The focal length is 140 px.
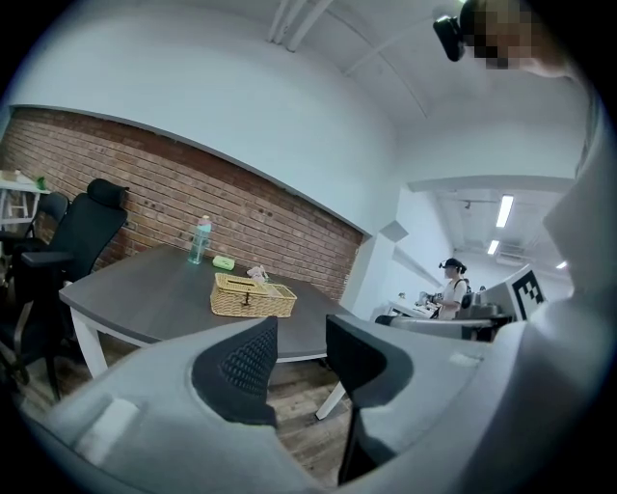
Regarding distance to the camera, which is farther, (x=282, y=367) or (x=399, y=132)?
(x=399, y=132)

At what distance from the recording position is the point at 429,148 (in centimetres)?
127.8

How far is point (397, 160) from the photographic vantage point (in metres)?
1.598

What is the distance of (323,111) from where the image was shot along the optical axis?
3.351ft

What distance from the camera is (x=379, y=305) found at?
1.943 m

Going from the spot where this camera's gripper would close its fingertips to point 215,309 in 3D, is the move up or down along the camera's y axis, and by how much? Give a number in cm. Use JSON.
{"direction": "down", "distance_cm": 15.0}

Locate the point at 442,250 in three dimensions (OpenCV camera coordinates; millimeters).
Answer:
(3866, 153, 3268)

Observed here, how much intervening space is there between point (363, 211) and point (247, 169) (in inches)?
43.99

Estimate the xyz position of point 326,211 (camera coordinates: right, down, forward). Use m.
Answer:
(0.177, -0.312, 1.335)

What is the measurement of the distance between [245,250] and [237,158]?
639 millimetres

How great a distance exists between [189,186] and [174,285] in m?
0.721

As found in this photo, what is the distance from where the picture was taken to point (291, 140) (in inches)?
37.08

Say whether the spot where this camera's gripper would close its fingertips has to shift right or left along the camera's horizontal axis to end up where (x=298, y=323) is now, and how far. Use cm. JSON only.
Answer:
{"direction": "left", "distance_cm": 4.5}

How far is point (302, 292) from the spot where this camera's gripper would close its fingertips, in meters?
0.905

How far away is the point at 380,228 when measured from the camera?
4.790ft

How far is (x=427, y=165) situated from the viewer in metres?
1.278

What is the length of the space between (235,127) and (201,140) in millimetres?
239

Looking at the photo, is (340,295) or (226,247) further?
(340,295)

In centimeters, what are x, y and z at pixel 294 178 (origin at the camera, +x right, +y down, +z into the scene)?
(-9.4, -48.9, 100.3)

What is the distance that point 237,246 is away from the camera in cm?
100.7

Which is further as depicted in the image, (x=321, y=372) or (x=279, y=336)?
(x=321, y=372)

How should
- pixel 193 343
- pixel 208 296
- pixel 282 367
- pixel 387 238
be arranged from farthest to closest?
1. pixel 387 238
2. pixel 282 367
3. pixel 208 296
4. pixel 193 343

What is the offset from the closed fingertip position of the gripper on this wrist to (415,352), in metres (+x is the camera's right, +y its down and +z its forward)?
(0.039, -0.007, -0.064)

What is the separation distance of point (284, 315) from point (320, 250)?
86.8 cm

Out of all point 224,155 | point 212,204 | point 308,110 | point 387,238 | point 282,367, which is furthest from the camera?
point 387,238

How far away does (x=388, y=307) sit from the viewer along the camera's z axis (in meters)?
1.845

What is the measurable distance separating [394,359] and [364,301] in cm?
171.1
